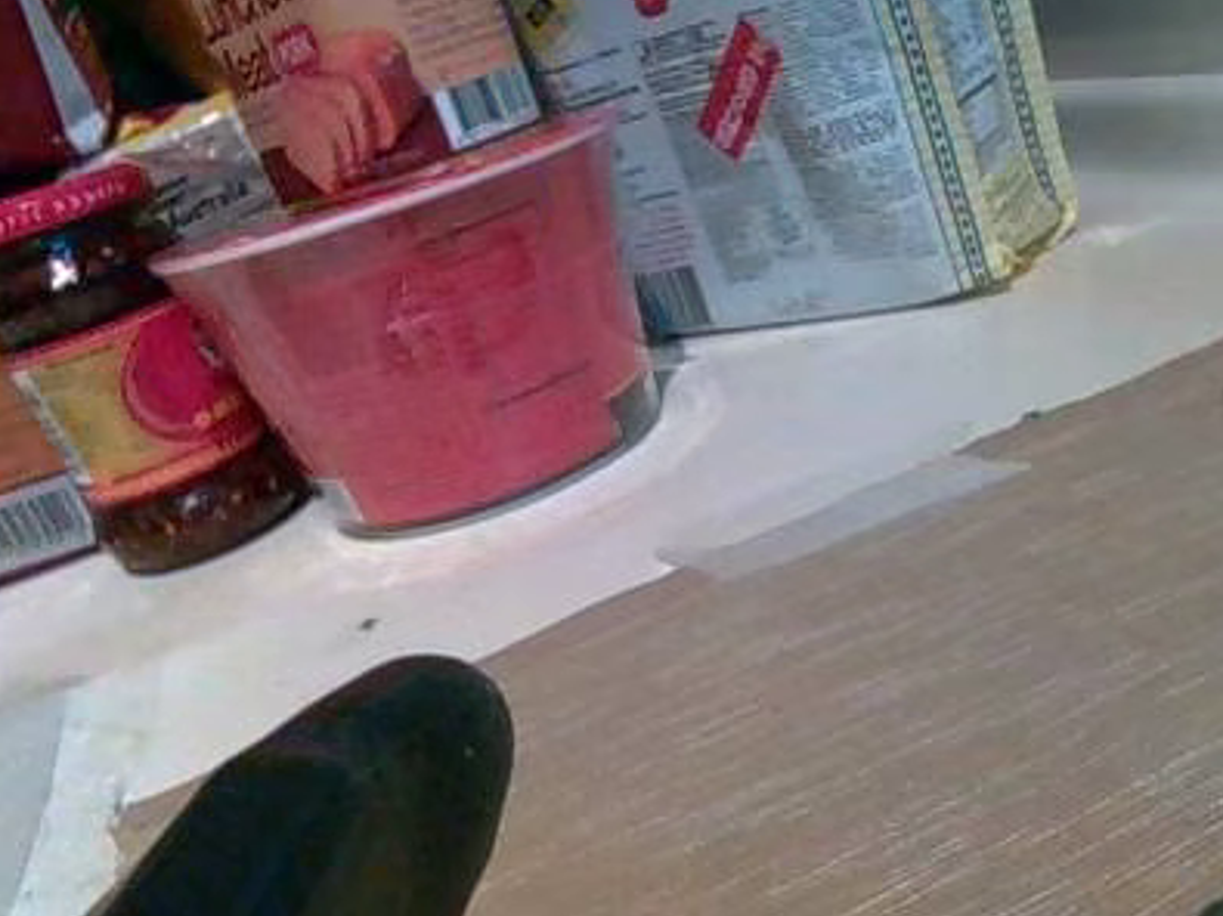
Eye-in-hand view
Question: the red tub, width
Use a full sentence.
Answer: Side to side, the width of the red tub is about 10.2 cm.

